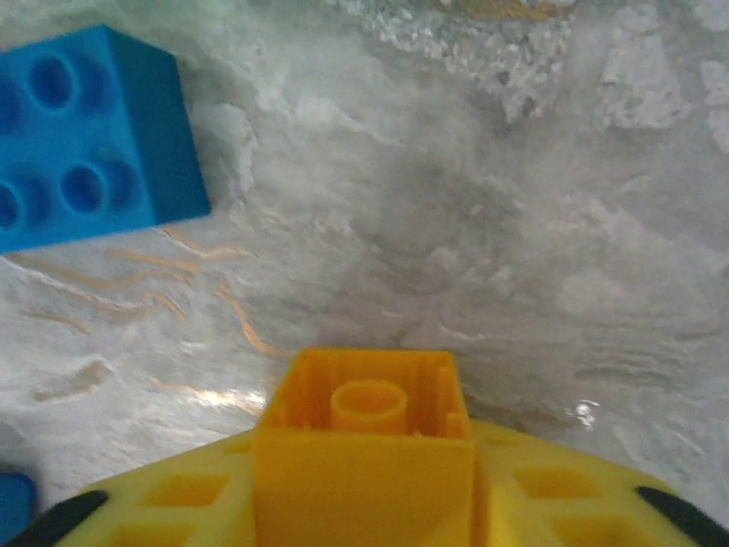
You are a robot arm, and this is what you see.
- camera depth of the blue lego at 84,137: 72 millimetres
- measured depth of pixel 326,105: 83 millimetres
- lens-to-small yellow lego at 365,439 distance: 64 millimetres
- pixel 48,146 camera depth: 73 millimetres
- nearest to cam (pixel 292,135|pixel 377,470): pixel 377,470
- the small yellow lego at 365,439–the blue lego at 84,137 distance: 65 millimetres
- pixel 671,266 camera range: 80 millimetres
